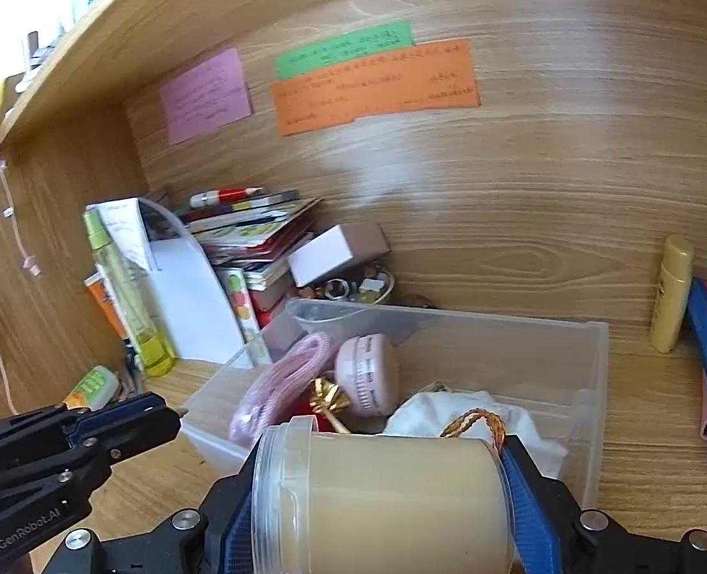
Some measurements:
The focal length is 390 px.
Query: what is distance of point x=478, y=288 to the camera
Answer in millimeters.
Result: 386 mm
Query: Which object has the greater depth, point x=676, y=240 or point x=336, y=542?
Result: point x=676, y=240
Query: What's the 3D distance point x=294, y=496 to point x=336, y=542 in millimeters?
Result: 14 mm
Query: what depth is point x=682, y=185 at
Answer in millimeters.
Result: 242 mm
